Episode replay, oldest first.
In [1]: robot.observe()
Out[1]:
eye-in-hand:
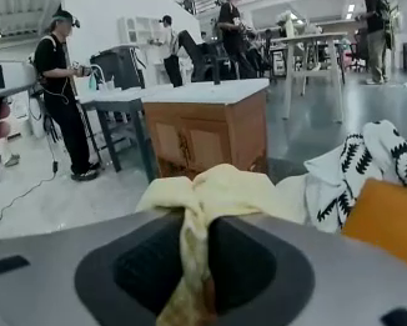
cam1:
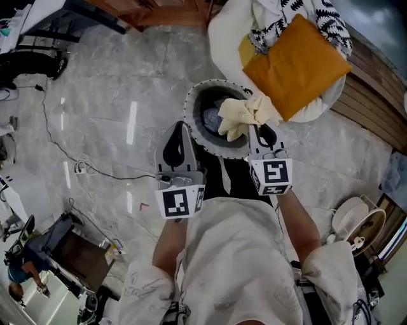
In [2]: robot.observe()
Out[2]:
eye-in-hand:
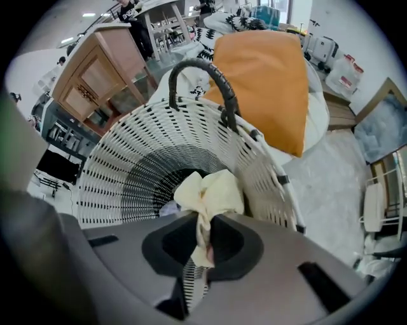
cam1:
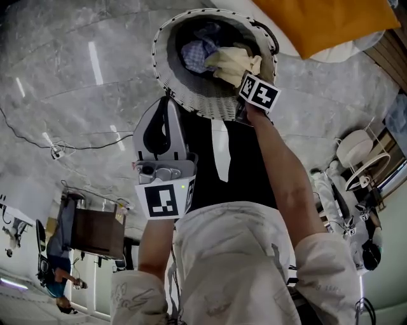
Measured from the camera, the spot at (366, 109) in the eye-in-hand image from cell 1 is 1.6m away.
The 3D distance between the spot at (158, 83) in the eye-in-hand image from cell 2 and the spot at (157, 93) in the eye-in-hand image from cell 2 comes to 0.3m.
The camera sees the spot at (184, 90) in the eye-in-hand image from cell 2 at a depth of 0.5m.
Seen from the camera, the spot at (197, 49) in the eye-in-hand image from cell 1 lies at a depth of 1.6m.
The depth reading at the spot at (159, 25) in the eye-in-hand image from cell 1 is 3.7m.
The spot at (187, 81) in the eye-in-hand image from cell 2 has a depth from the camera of 0.5m.
